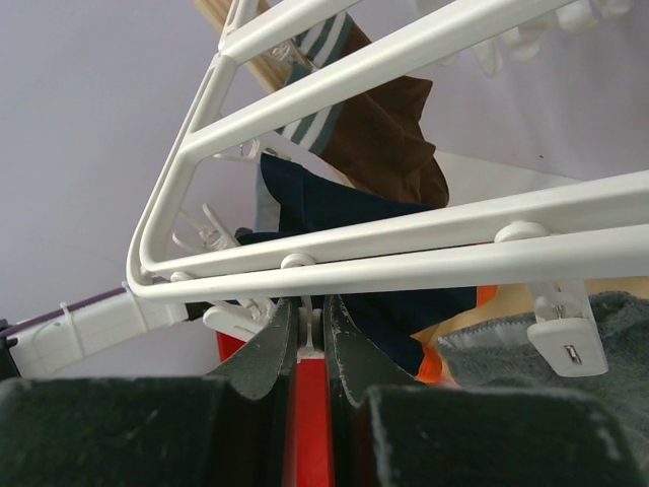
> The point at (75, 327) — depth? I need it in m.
0.428 metres
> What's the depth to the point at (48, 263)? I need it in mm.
669 millimetres
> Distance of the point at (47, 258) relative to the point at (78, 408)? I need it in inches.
30.5 inches
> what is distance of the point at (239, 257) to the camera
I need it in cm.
15.9 centimetres
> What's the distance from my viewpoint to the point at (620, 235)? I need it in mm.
80 millimetres
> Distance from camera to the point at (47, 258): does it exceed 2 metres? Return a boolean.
false
